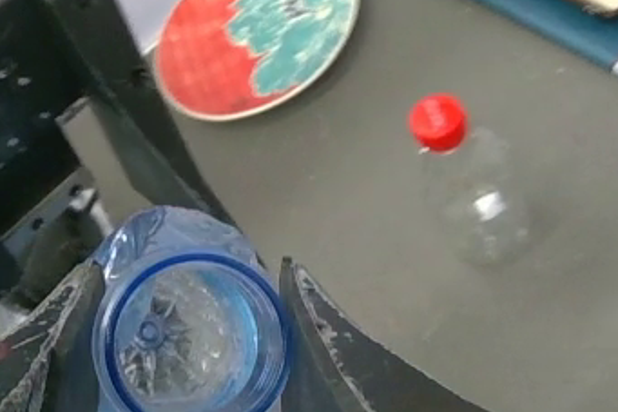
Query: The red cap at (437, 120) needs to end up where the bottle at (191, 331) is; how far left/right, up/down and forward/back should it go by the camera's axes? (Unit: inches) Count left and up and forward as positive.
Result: +5.0, -2.4, -10.0
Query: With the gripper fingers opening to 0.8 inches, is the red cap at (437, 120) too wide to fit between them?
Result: Yes.
